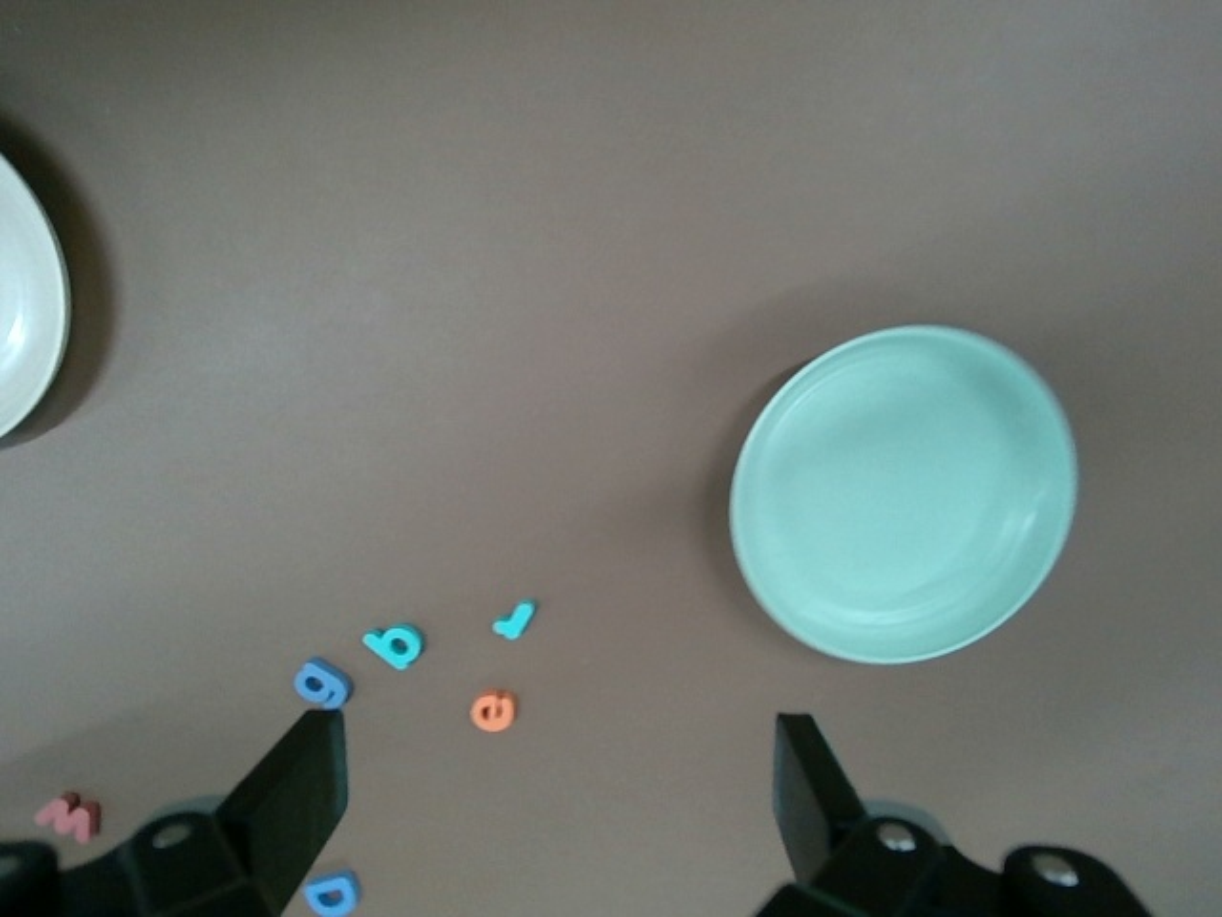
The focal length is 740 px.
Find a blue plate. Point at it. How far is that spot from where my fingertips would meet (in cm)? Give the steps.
Where the fingertips would meet: pixel (567, 730), depth ≈ 16.4 cm
Blue plate: pixel (905, 488), depth ≈ 44.1 cm
Ahead = object depth - fingertip depth = 44.1 - 16.4 = 27.7 cm
Right of the fingertips ≈ 18.4 cm
Down from the fingertips ≈ -4.4 cm
Distance = sqrt(ahead^2 + right^2 + down^2) = sqrt(27.7^2 + 18.4^2 + (-4.4)^2) = 33.5 cm
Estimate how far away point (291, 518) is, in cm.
44.2
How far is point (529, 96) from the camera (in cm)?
39.3
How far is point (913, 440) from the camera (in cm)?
43.4
